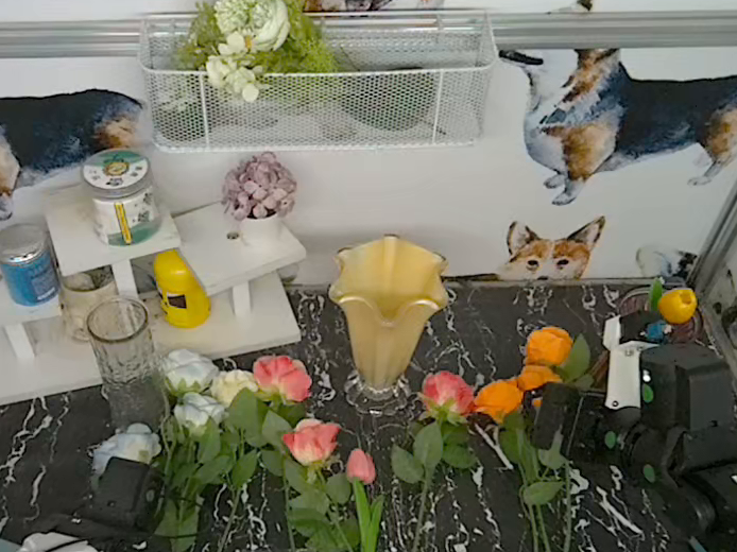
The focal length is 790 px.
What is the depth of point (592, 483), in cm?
101.8
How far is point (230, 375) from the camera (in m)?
1.079
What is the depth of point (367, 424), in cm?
107.8
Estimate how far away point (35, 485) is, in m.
1.021
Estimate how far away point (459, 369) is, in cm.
114.7
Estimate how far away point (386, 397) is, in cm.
108.1
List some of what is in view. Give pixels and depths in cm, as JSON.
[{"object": "small clear glass jar", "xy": [83, 290], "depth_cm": 111.5}, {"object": "blue tin can", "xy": [28, 258], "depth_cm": 94.7}, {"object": "white tiered display shelf", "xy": [198, 285], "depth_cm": 105.5}]
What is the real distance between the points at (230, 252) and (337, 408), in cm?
26.0
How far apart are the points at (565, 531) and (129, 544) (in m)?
0.554
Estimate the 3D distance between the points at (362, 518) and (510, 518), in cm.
18.6
